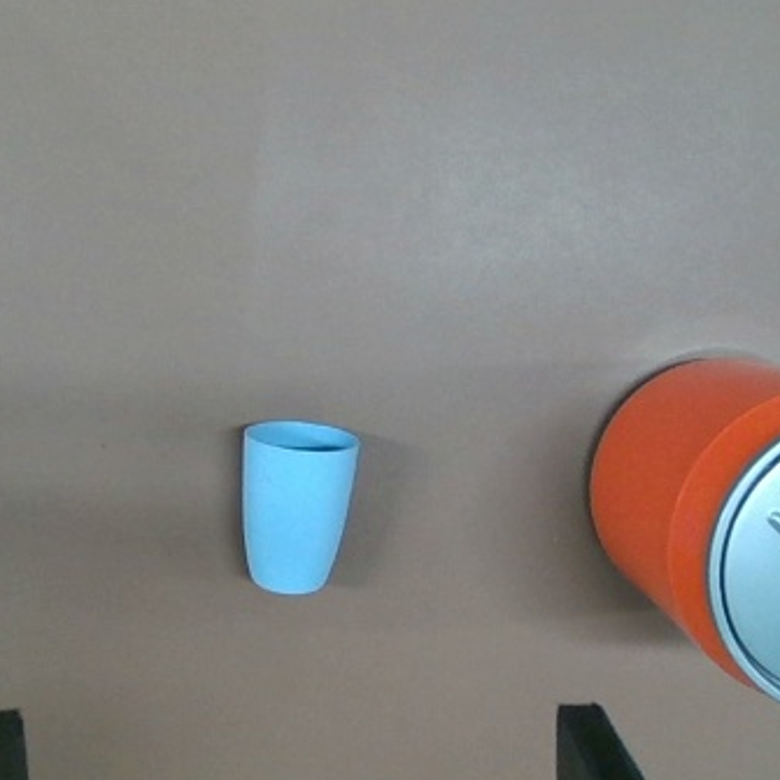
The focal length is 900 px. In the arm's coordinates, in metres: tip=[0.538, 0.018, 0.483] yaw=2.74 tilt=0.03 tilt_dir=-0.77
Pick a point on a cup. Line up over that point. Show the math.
Cup: at (296, 459)
Where the gripper would land: (349, 405)
Offset right in the picture ~ -0.033 m
Offset up in the picture ~ -0.027 m
Picture right, in the arm's axes = (cos(yaw), sin(yaw)) = (cos(2.74), sin(2.74)) = (-0.920, 0.391)
Picture up, in the arm's axes = (-sin(yaw), cos(yaw)) = (-0.391, -0.920)
Move = offset right * picture right + offset up * picture up = -0.033 * (-0.920, 0.391) + (-0.027) * (-0.391, -0.920) = (0.041, 0.012) m
New position = tip + move = (0.538, 0.018) + (0.041, 0.012) = (0.579, 0.030) m
Length of the move = sqrt(0.041**2 + 0.012**2) = 0.043 m
Lined up already (within 0.02 m)? 0.043 >= 0.02, so no
